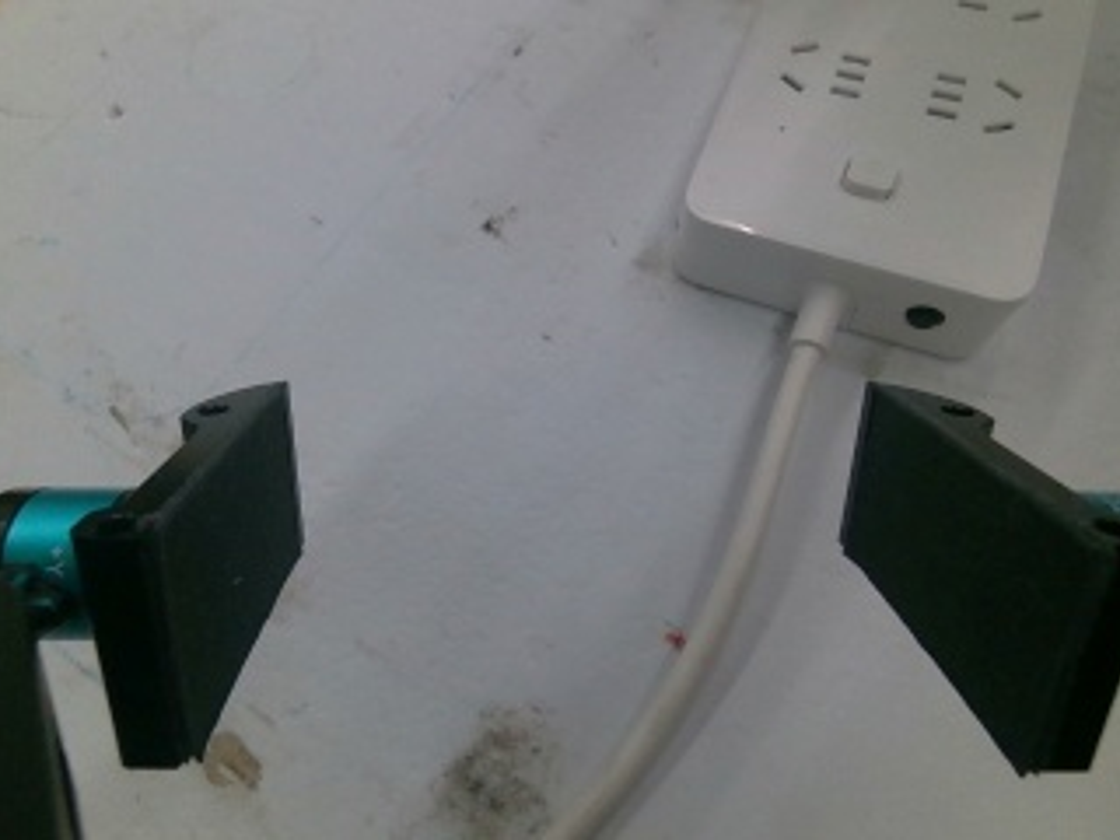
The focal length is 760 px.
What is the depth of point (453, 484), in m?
0.204
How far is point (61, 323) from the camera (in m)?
0.241
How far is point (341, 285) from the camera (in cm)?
23.5
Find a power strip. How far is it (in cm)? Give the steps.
Pixel: (876, 173)
Opposite edges: (718, 113), (1053, 186)
Span in the image = sqrt((1053 - 718)**2 + (186 - 113)**2) = 343 px
Real span ~ 8.5 cm
Depth = focal length * real span / span in the image = 760 * 8.5 / 343 = 18.8 cm
